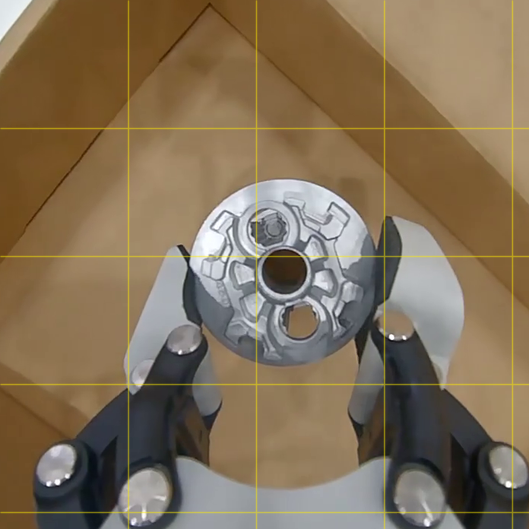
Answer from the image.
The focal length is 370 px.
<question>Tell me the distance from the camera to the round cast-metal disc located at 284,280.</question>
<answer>Roughly 11.3 cm from the viewpoint.</answer>
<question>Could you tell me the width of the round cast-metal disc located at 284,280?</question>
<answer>Approximately 5.4 cm.</answer>
